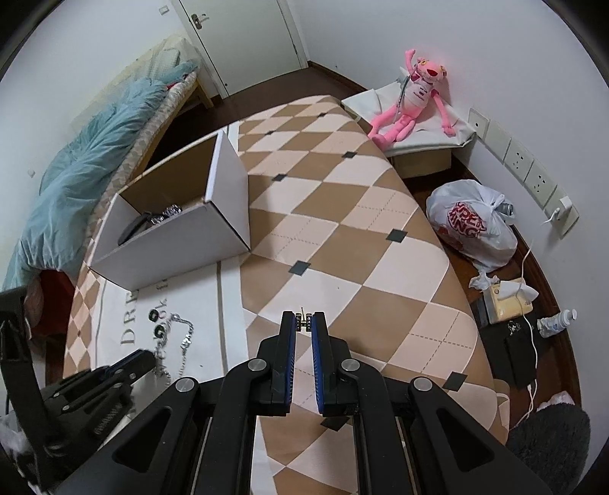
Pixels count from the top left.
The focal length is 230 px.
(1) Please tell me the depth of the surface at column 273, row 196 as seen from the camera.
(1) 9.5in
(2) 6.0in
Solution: (1) 9.5in
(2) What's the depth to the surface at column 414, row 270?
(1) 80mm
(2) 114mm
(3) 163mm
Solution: (3) 163mm
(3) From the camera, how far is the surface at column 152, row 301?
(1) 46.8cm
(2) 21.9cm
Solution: (2) 21.9cm
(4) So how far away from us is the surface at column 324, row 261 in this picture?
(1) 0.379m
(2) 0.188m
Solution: (2) 0.188m
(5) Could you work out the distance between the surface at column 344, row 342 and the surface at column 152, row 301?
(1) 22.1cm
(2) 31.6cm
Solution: (1) 22.1cm
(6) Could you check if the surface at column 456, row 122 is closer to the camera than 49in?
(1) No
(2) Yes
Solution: (2) Yes
